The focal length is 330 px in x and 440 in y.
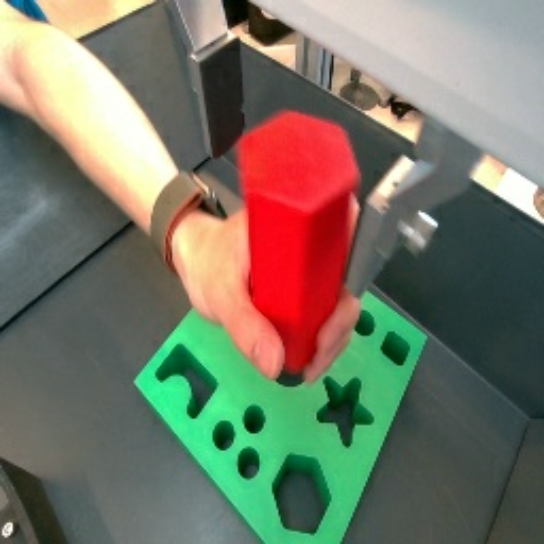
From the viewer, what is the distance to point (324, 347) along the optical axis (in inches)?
7.55

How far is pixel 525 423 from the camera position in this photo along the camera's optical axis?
36.8cm

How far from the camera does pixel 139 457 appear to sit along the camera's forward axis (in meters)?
0.356

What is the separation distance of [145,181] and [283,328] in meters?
0.149

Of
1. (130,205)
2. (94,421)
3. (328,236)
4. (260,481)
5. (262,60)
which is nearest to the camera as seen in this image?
(328,236)

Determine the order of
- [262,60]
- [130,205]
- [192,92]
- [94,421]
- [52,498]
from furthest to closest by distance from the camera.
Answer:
[192,92], [262,60], [94,421], [52,498], [130,205]

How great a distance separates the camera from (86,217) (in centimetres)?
48.8

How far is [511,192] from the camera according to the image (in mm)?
536

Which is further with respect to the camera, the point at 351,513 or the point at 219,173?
the point at 219,173

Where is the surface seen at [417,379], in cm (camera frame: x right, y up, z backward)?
(18.1, -9.6, -39.4)

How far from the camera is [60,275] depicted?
46.6 centimetres

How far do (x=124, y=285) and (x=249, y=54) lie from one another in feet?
0.976

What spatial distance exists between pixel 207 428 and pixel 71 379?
7.67 inches

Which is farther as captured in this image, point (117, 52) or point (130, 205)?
point (117, 52)

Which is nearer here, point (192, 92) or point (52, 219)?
point (52, 219)

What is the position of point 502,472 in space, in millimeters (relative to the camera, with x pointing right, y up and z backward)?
(249, -159, -346)

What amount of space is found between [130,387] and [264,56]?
0.359m

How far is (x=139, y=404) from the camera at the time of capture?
1.258ft

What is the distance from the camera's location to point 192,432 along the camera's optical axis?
0.321 m

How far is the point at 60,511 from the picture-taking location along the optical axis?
1.091 feet

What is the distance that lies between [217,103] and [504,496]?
39.0cm

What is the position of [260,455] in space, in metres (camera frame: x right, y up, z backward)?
(-0.005, -0.130, -0.311)

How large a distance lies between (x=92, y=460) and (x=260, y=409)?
19.0cm
